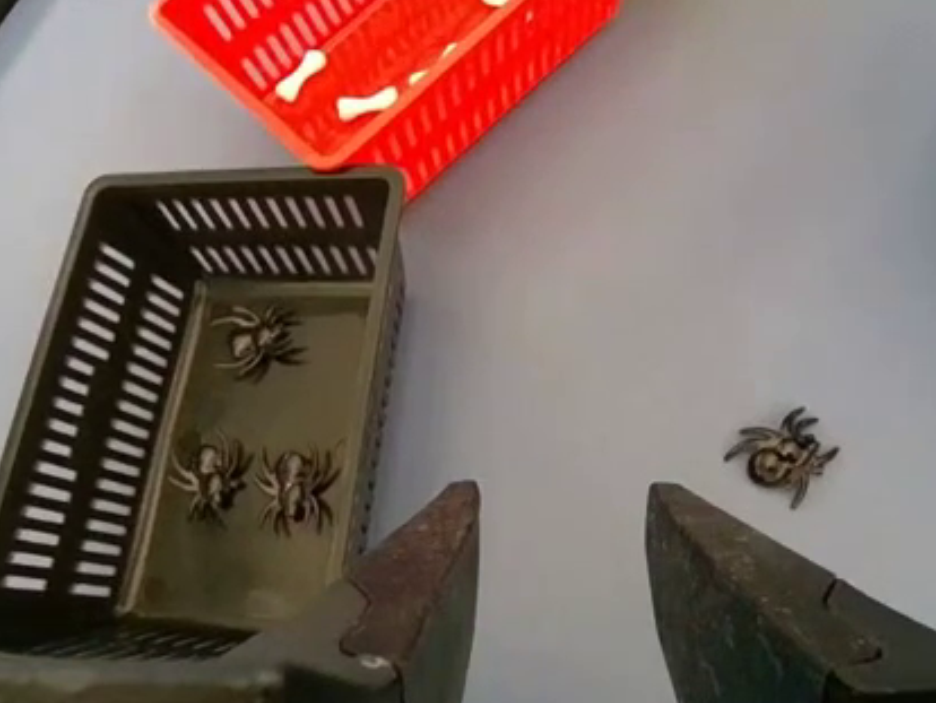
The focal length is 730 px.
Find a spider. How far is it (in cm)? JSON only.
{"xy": [790, 457], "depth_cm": 22.3}
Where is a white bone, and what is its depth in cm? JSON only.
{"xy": [313, 62], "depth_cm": 30.7}
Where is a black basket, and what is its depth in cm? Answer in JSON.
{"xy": [111, 579], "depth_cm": 24.7}
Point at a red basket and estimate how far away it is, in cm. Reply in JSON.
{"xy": [383, 25], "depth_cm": 31.1}
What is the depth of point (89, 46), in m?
0.352
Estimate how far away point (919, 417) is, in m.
0.221
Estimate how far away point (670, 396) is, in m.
0.239
